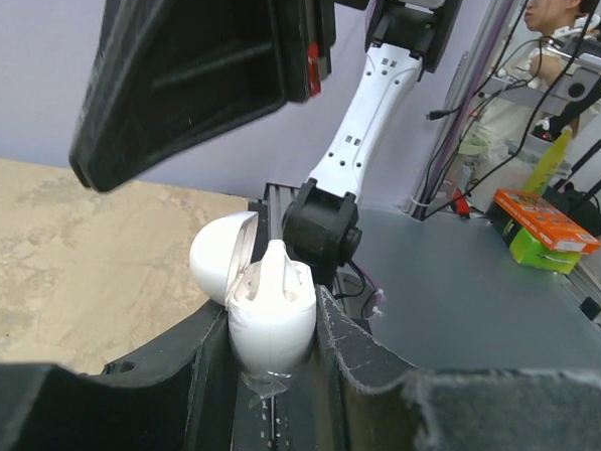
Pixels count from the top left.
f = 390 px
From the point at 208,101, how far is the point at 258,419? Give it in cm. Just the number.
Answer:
31.8
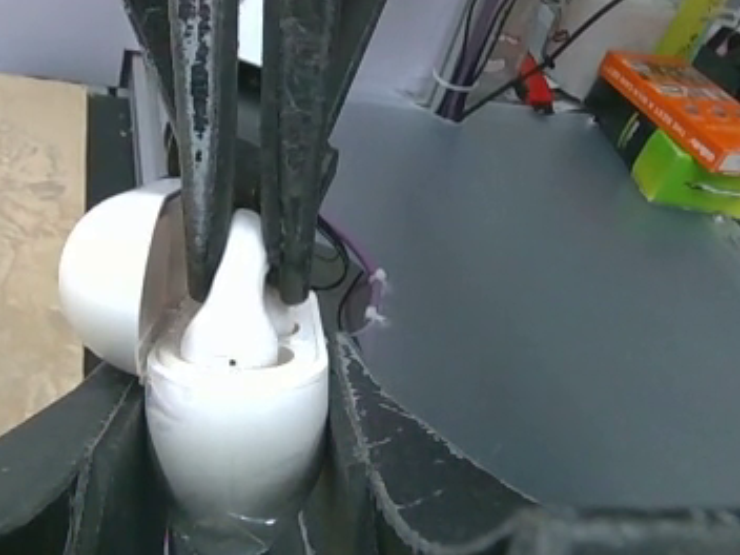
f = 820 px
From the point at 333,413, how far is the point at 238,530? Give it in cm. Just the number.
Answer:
2.0
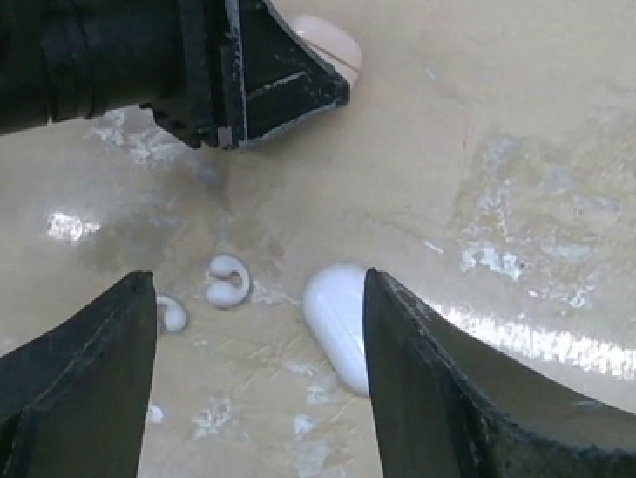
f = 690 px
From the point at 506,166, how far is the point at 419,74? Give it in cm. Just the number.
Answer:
7.1
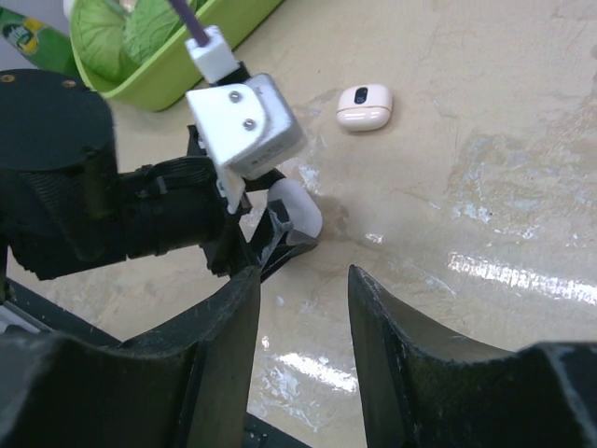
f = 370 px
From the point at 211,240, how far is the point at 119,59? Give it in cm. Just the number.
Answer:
37.2
